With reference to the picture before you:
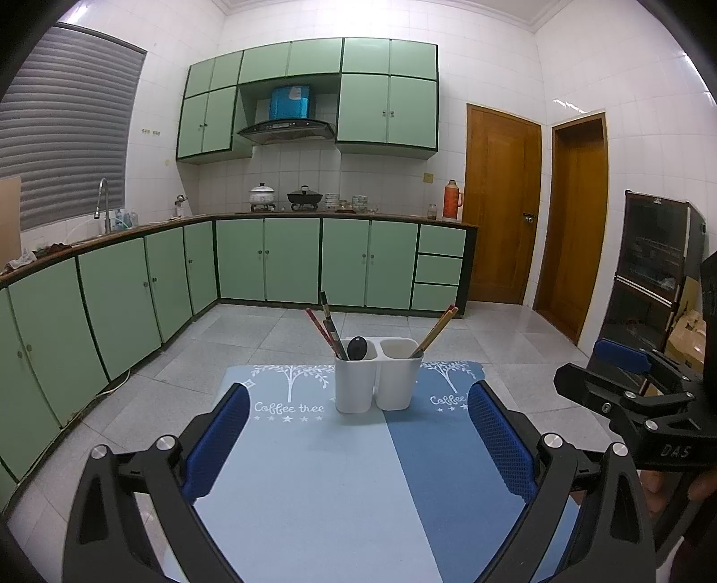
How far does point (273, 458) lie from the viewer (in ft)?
1.195

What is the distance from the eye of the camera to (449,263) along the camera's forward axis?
6.748 ft

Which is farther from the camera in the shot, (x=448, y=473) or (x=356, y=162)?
(x=356, y=162)

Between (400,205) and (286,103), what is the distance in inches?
55.98

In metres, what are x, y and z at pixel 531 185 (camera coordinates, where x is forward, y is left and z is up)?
(2.255, -1.811, 1.247)

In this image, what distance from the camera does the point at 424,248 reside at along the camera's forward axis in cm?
202.5

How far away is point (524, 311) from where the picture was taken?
250.4 cm

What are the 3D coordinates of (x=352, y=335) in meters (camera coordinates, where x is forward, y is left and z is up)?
(1.873, 0.035, -0.211)

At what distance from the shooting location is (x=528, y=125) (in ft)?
6.596

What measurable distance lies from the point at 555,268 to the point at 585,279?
53.9 cm

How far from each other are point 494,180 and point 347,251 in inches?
65.64

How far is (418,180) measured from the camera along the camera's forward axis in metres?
2.334

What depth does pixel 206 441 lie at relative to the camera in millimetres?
69

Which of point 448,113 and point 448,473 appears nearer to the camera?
point 448,473

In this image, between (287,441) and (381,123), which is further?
(381,123)

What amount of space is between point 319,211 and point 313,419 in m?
1.898

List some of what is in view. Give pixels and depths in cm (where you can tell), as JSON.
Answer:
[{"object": "black spoon", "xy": [357, 348], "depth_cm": 49.3}, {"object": "dark chopsticks", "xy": [330, 325]}, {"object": "white two-cup holder", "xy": [377, 381], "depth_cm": 47.0}, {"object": "two-tone blue mat", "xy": [314, 485], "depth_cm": 32.7}, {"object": "lighter chopsticks", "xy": [437, 330], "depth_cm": 43.8}]

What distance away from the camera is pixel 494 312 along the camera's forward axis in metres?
2.417
